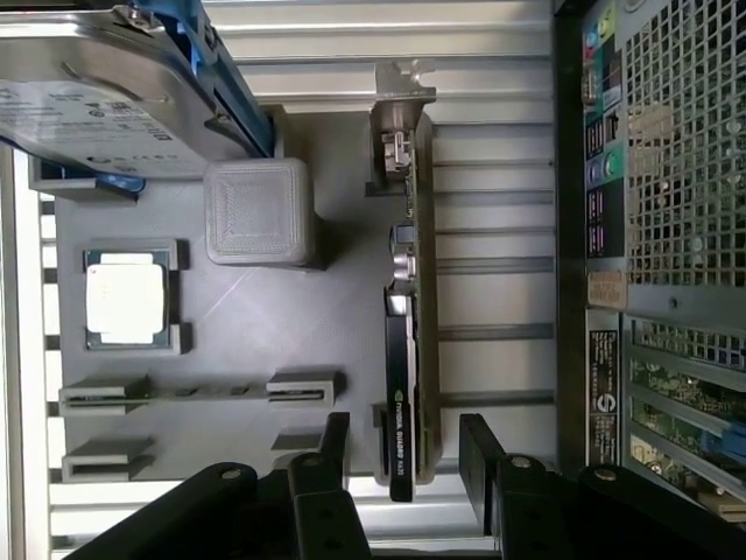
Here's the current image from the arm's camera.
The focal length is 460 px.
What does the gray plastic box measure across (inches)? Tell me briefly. roughly 1.1 inches
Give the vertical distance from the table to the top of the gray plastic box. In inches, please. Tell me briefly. It reaches 5.5 inches.
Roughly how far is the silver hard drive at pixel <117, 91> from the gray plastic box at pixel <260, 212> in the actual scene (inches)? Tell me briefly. It's about 2.8 inches.
